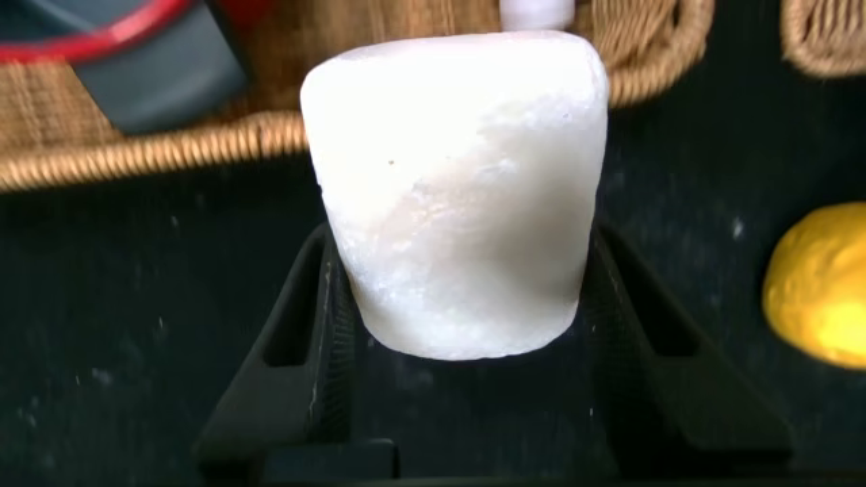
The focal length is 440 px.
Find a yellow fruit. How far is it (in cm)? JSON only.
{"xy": [816, 272], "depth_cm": 19.1}
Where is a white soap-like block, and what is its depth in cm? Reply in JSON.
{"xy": [455, 121], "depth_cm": 8.4}
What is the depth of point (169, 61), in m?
0.121
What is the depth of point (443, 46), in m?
0.085
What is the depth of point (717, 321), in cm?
22.8
